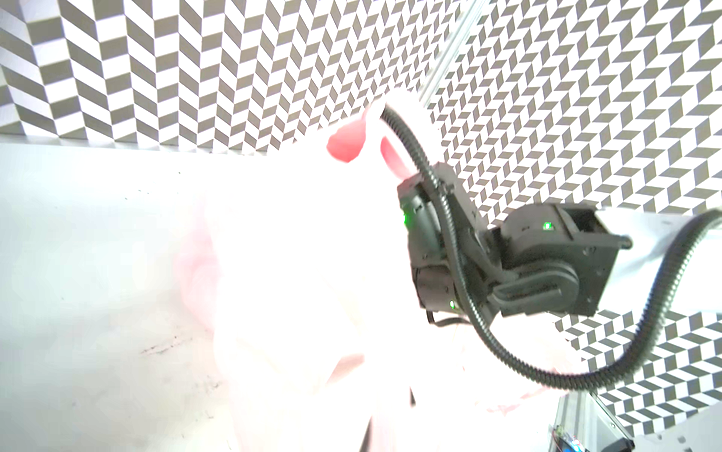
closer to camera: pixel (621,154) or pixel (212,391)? Pixel (212,391).
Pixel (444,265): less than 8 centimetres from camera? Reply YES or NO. NO.
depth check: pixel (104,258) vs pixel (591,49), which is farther Pixel (591,49).
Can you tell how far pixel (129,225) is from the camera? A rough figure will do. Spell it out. Twenty-nine centimetres.
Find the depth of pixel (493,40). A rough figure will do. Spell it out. Fifty-seven centimetres.
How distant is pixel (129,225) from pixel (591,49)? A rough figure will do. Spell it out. Seventy-eight centimetres.
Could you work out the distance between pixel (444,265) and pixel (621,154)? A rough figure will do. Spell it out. Fifty-three centimetres.
